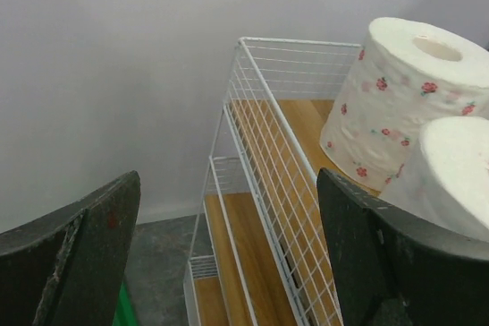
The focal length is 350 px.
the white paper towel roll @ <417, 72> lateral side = right
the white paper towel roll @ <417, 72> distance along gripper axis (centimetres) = 9.8
